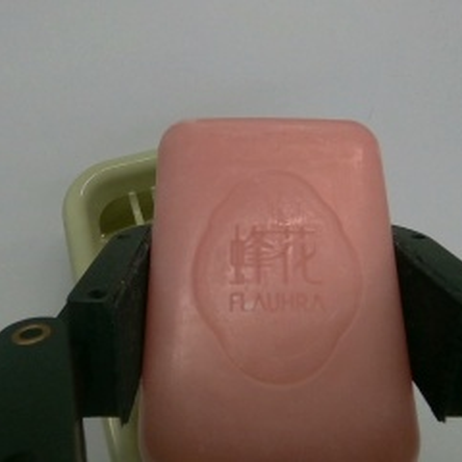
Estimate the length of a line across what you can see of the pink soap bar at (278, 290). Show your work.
Real span ≈ 4.8 cm
Endpoints: (149, 290), (397, 290)
Span in pixels = 397 - 149 = 248 px
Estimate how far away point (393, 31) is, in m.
0.247
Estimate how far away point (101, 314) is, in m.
0.067
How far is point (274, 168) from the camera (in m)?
0.083
